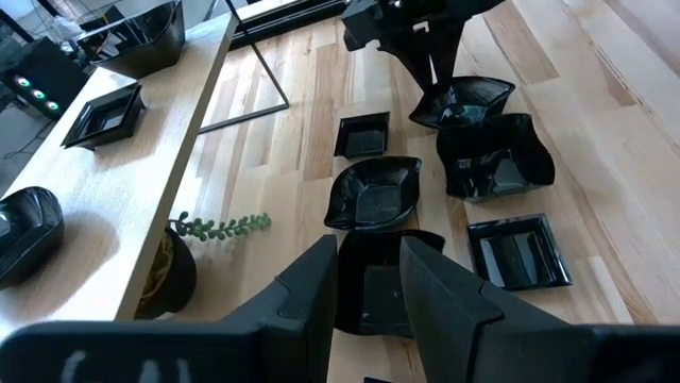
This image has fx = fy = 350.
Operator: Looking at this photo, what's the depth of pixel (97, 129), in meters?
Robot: ~0.310 meters
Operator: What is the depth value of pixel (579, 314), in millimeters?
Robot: ~248 millimeters
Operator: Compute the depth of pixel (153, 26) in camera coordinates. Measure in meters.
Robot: ~0.404 meters
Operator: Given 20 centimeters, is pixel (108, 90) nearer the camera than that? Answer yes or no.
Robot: No
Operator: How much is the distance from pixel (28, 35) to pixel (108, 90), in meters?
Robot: ~4.538 meters
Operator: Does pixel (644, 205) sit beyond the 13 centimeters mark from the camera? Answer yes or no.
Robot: Yes
